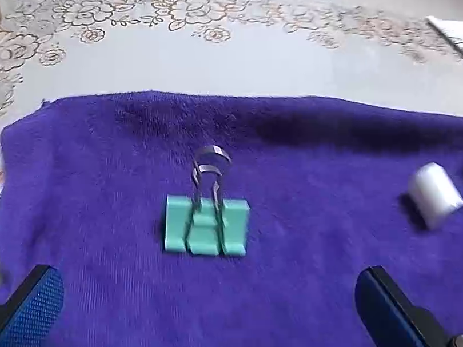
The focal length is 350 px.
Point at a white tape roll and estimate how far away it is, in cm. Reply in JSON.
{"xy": [432, 190], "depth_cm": 18.5}
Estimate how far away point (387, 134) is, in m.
0.215
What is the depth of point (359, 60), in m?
0.306
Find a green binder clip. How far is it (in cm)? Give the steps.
Pixel: (210, 226)
Edge pixels: (166, 198), (246, 202)
Apparent span = √((246 − 166)² + (202 − 198)²) = 80 px
Real span ≈ 4.0 cm
Depth = focal length × real span / apparent span = 350 × 4.0 / 80 = 17.5 cm
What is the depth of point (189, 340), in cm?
15.3
